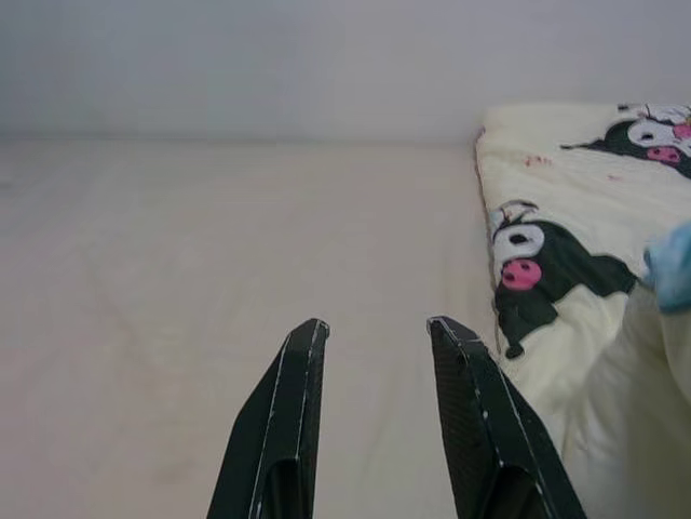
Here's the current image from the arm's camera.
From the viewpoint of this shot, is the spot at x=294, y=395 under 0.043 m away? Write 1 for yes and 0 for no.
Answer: 0
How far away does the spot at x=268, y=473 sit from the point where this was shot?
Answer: About 6.5 cm.
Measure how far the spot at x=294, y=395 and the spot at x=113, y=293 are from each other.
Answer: Roughly 57.7 cm.
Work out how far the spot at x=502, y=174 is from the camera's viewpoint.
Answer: Its depth is about 71.2 cm.
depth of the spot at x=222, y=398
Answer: Around 42.3 cm.
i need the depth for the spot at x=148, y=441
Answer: It's about 39.0 cm away.
